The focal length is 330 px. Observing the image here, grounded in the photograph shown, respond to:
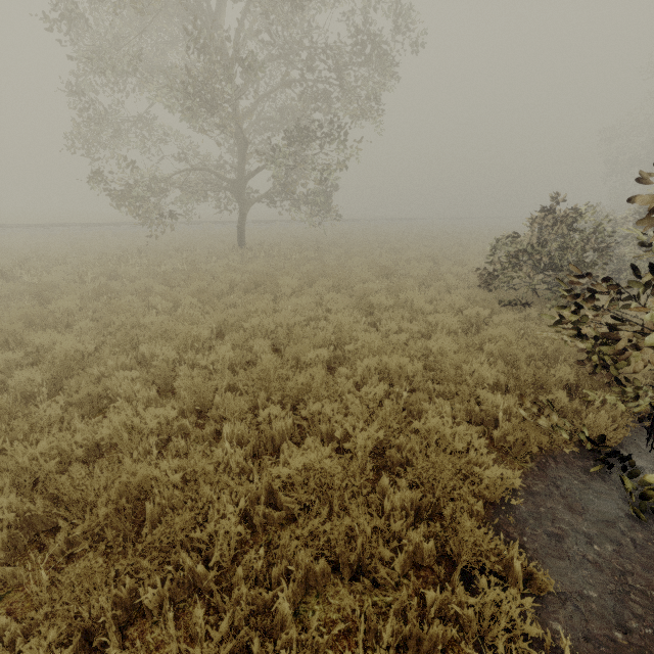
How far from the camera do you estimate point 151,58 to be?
15102mm

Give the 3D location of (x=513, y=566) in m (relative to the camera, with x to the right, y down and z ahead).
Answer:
(1.55, 1.99, 2.72)

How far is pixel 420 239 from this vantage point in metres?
23.5

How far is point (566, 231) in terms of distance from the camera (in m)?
8.01

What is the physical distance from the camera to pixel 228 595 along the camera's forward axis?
2641 millimetres

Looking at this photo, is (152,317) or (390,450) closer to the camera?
(390,450)

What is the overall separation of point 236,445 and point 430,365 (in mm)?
3689

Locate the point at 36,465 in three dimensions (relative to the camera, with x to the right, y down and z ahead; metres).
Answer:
(-2.88, 1.37, 3.24)

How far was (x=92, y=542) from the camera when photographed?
9.04 feet

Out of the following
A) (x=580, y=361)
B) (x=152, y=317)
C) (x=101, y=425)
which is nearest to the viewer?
(x=101, y=425)

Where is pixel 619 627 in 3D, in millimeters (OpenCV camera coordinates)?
(2263, 2326, 2527)

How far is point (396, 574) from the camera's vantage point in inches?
103

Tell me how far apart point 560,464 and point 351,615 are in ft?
10.5

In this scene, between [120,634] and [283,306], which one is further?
[283,306]

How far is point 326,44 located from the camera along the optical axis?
12.7 meters

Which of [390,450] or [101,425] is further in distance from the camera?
[101,425]

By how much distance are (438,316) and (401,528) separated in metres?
5.31

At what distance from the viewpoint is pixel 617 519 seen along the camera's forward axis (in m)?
3.42

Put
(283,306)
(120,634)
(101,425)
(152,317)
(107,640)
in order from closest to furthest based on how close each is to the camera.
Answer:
(107,640) → (120,634) → (101,425) → (152,317) → (283,306)

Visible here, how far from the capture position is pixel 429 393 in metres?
5.42

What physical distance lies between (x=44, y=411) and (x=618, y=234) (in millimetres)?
18130

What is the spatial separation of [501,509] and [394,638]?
6.03 ft
